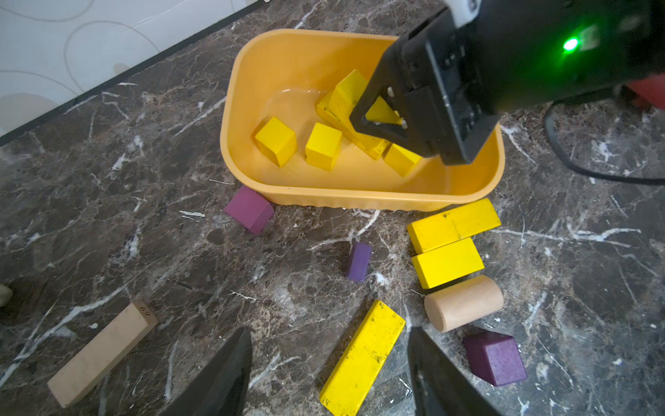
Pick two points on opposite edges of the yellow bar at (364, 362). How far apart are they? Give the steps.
Real size ≈ 3.2 cm
Edge pixels: (345, 351), (379, 371)
Size in the image = √((379 − 345)² + (371 − 351)²) = 39 px
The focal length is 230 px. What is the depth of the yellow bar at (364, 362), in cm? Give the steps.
Depth = focal length × real size ÷ size in the image = 230 × 3.2 ÷ 39 = 18.9 cm
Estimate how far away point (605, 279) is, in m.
0.242
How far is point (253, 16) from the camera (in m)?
0.325
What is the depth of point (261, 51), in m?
0.235
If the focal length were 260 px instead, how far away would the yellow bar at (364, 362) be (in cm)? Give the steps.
Depth = focal length × real size ÷ size in the image = 260 × 3.2 ÷ 39 = 21.3 cm
